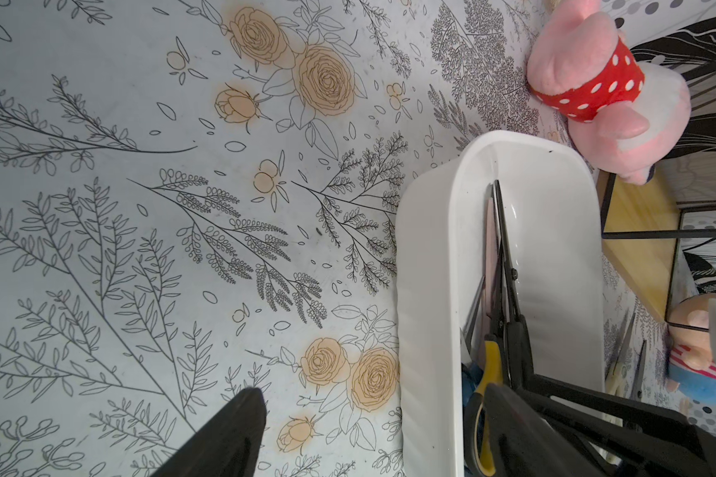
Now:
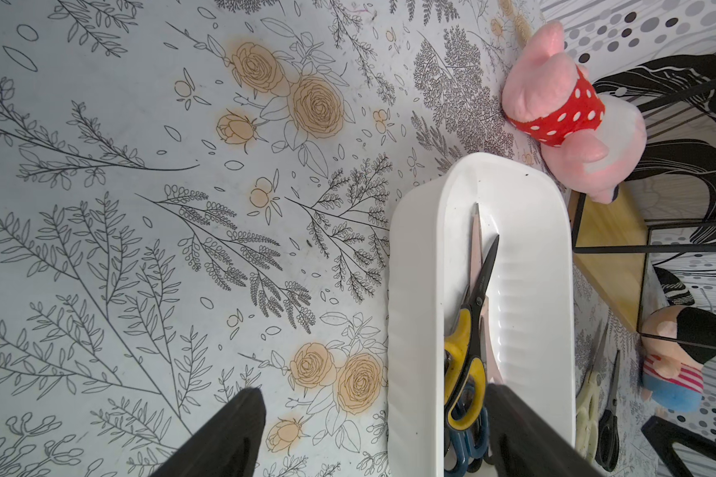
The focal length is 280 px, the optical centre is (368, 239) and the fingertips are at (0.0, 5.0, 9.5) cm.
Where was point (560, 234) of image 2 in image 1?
[588, 219]
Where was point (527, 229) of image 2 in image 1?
[551, 214]
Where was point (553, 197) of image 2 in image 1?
[582, 178]
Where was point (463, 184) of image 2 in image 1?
[477, 165]
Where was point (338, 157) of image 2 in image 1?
[349, 136]
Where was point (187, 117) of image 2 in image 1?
[181, 92]
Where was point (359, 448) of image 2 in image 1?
[374, 446]
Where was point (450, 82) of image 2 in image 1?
[470, 51]
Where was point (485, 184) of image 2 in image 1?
[504, 165]
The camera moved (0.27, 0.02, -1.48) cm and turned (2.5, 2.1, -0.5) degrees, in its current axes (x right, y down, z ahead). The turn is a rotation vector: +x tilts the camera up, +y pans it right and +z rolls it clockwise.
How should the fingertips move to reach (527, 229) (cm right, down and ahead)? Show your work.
Same point in image 1: (551, 214)
Lens distortion: small
Corrected for the turn = (551, 214) rotated by (-2.5, -2.1, 0.5) degrees = (536, 228)
Disparity in x = 536 - 527 = 9 px, too small to triangulate
Estimated depth ≈ 25.4 cm
Right of the camera = (x - centre x) · depth / focal length = (527 - 368) · 25.4 / 280 = 14.4 cm
Down from the camera = (y - centre y) · depth / focal length = (229 - 239) · 25.4 / 280 = -0.9 cm
Offset = (right, down, depth) - fingertips = (14.4, -0.9, 25.4) - (0.0, 5.0, 9.5) = (14.4, -5.9, 15.9) cm
If I closed now, would that point be between the fingertips? no
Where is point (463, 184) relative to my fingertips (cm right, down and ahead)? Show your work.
Same point in image 1: (477, 165)
Lens distortion: small
Corrected for the turn = (477, 165) rotated by (-2.5, -2.1, 0.5) degrees = (465, 180)
Disparity in y = 180 - 184 = -4 px, too small to triangulate
Estimated depth ≈ 24.8 cm
Right of the camera ≈ 8.4 cm
Down from the camera ≈ -4.6 cm
Offset = (right, down, depth) - fingertips = (8.4, -4.6, 24.8) - (0.0, 5.0, 9.5) = (8.4, -9.6, 15.3) cm
If I closed now, would that point be between the fingertips? no
